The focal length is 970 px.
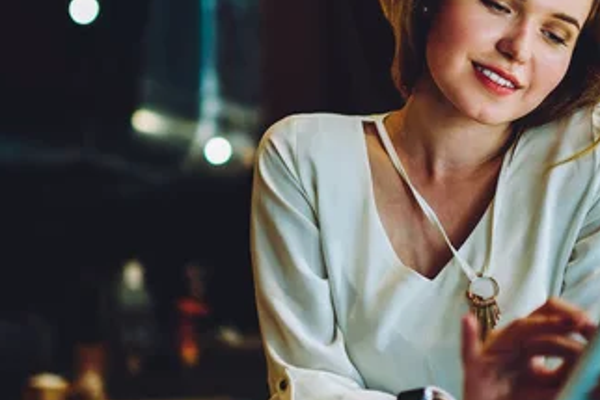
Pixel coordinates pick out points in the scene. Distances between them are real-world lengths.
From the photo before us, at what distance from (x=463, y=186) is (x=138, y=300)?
6.79m

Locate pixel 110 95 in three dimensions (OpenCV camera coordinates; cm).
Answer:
(-126, -70, 661)

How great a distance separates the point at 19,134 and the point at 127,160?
0.85m

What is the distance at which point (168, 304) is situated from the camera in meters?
9.26

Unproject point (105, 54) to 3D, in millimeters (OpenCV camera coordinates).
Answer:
(-1187, -892, 6055)

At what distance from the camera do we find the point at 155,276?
9.14 metres

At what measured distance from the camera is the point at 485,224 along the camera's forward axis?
1.42 meters

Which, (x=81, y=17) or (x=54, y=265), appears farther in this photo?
(x=54, y=265)

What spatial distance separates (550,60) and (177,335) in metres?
5.79

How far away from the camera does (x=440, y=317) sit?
1366 mm

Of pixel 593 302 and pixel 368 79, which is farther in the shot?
pixel 368 79

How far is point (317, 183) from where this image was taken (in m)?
1.46

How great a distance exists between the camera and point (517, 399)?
954mm

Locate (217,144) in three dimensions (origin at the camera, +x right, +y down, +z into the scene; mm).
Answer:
(-476, -324, 5663)

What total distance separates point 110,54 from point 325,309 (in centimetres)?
492

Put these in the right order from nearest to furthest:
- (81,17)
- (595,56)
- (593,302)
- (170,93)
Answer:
(593,302)
(595,56)
(81,17)
(170,93)

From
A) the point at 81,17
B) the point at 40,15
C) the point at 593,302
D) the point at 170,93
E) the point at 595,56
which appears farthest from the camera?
the point at 170,93

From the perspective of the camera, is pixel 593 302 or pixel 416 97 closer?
pixel 593 302

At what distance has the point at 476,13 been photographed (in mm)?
1382

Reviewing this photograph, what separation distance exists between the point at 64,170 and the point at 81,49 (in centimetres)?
105

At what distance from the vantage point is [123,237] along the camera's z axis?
874cm

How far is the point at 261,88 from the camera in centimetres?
809

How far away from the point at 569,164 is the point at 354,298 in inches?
15.1
